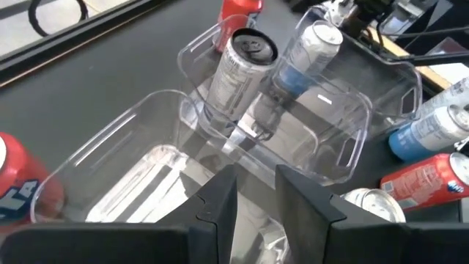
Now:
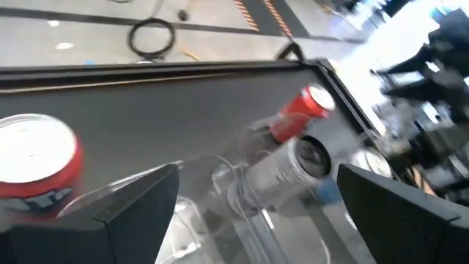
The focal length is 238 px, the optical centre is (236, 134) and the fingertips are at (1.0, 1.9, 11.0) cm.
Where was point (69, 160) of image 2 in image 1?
[7, 154]
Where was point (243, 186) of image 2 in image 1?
[209, 109]
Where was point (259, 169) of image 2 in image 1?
[215, 86]
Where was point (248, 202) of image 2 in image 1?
[220, 121]
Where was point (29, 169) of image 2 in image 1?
out of view
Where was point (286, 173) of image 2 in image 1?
[235, 74]
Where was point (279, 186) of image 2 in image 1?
[237, 91]
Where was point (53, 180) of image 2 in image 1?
[4, 177]
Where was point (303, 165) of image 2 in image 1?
[248, 58]
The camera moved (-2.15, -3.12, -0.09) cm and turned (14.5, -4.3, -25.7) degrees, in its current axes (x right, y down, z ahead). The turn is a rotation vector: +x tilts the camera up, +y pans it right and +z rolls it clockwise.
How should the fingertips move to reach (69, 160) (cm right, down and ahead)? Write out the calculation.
Match in image 1: (7, 154)
Lens distortion: small
Without the rotation = (7, 154) rotated by (-14.5, 4.3, 25.7) degrees = (39, 118)
Parallax in y = 118 - 160 = -42 px
Pixels from centre = 118 - 134 = -16 px
Depth = (focal length × move down - pixels from centre × move ahead) / parallax = (238 × (-3.12) - (-16) × (-0.09)) / (-42) = (-742.56 - 1.44) / (-42) = -744 / (-42) = 17.7 cm
Right of the camera ≈ -12.6 cm
Down from the camera ≈ 2.0 cm
Offset = (right, down, depth) - fingertips = (-12.6, 2.0, 17.7) - (1.0, 1.9, 11.0) = (-13.6, 0.1, 6.7) cm
Would closing now pinch that exact spot? no
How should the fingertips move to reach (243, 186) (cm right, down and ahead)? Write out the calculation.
Match in image 1: (209, 109)
Lens distortion: small
Without the rotation = (209, 109) rotated by (-14.5, 4.3, 25.7) degrees = (227, 162)
Parallax in y = 162 - 186 = -24 px
Pixels from centre = 162 - 134 = 28 px
Depth = (focal length × move down - pixels from centre × move ahead) / parallax = (238 × (-3.12) - 28 × (-0.09)) / (-24) = (-742.56 - (-2.52)) / (-24) = -740.04 / (-24) = 30.8 cm
Right of the camera = (x - centre x) × depth / focal length = (243 - 236) × 30.8 / 238 = 0.9 cm
Down from the camera = (y - centre y) × depth / focal length = (186 - 134) × 30.8 / 238 = 6.7 cm
Offset = (right, down, depth) - fingertips = (0.9, 6.7, 30.8) - (1.0, 1.9, 11.0) = (-0.1, 4.8, 19.8) cm
Would closing now pinch that exact spot? no
